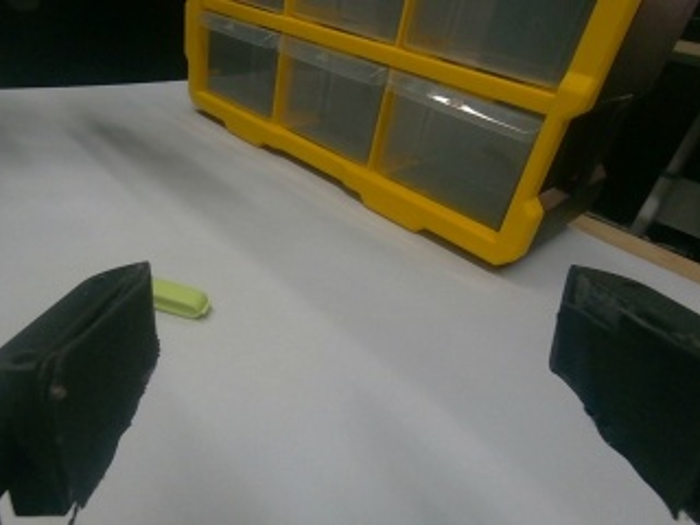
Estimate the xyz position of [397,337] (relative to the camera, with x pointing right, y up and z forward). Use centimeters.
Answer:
(2.5, -4.1, 26.1)

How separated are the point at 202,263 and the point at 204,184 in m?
0.115

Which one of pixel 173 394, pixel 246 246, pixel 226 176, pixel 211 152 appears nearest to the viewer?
pixel 173 394

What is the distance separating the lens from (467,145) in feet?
1.089

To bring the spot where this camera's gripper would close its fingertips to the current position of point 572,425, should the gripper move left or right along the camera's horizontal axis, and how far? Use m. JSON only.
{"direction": "right", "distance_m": 0.104}

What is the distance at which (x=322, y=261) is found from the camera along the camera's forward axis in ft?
1.023

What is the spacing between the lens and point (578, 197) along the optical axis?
370 millimetres

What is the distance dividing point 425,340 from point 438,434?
0.062m

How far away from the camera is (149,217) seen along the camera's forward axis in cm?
31.6

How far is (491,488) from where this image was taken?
0.193 m

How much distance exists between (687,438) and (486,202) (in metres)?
0.279

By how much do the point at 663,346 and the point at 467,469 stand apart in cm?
14.6

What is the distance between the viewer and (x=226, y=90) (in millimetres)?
488

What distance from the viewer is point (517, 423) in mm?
225

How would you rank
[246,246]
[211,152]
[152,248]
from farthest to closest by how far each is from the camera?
[211,152] > [246,246] > [152,248]

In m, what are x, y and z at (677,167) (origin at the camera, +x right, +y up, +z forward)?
(0.946, 0.277, 1.471)

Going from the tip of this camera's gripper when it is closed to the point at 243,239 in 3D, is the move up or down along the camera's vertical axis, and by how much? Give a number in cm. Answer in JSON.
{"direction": "up", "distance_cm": 2.2}

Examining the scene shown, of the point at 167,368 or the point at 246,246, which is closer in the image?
the point at 167,368

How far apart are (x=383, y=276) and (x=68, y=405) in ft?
0.849

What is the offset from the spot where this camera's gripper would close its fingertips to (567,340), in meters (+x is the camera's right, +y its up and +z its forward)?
(0.041, -0.008, -0.023)

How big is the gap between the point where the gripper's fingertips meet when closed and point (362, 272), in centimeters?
19.6

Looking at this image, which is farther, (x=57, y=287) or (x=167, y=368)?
(x=57, y=287)

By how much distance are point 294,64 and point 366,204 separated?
0.142 meters

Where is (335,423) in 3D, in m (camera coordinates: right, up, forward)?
(-0.007, -0.069, 0.204)

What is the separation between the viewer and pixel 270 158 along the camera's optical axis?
1.454ft

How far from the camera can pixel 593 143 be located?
0.340m

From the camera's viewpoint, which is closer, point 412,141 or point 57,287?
point 57,287
